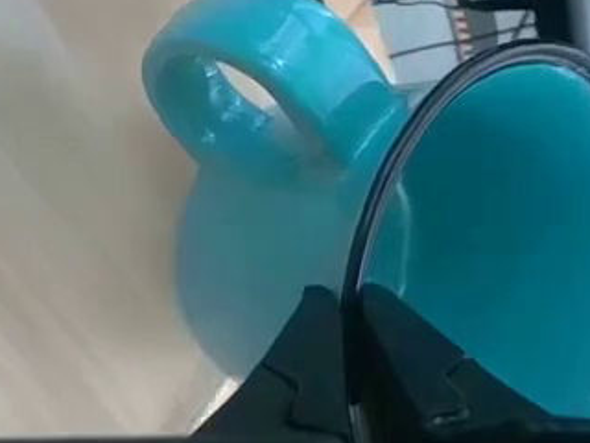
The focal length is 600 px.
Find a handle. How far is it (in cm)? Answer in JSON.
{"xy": [251, 26], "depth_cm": 11.8}
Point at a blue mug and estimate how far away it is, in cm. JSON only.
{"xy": [519, 248], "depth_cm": 16.7}
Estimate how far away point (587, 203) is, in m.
0.161
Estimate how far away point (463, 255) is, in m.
0.169
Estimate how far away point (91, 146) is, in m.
0.182
